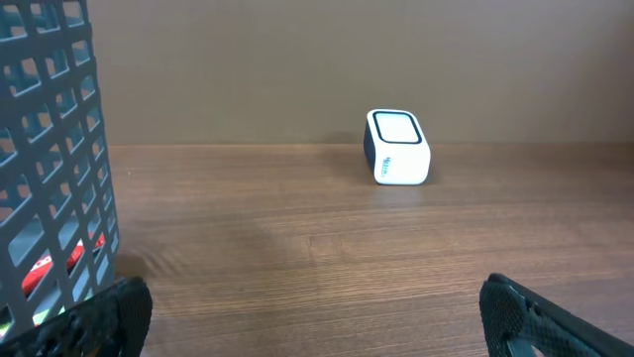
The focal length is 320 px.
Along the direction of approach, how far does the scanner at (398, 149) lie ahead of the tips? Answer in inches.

15.6 in

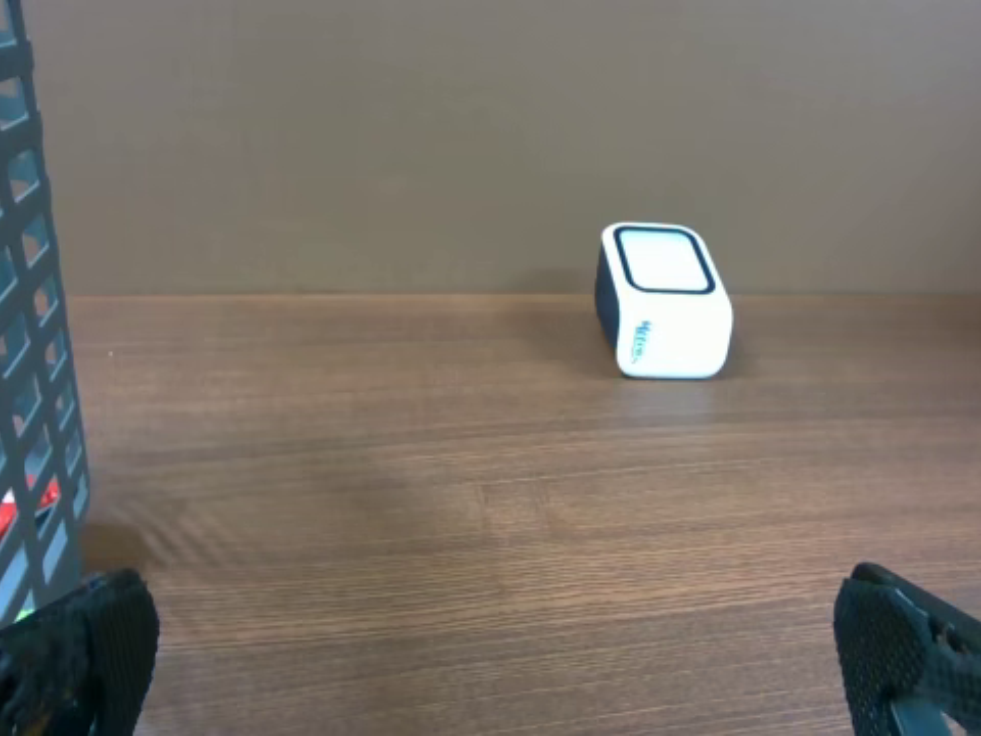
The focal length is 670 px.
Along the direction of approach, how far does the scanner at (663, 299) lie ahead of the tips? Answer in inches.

15.8 in

